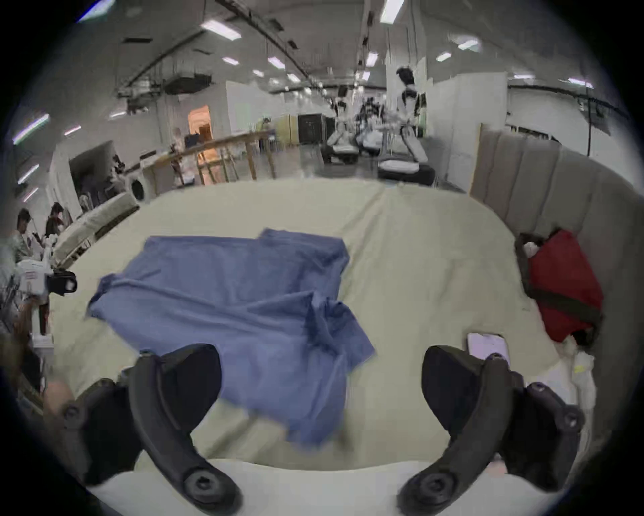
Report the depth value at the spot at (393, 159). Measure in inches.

Looks like 80.9 inches.

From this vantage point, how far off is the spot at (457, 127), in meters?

It's about 1.823 meters away.

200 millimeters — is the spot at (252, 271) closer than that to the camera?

No.

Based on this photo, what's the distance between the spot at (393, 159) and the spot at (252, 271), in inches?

Roughly 93.0 inches.

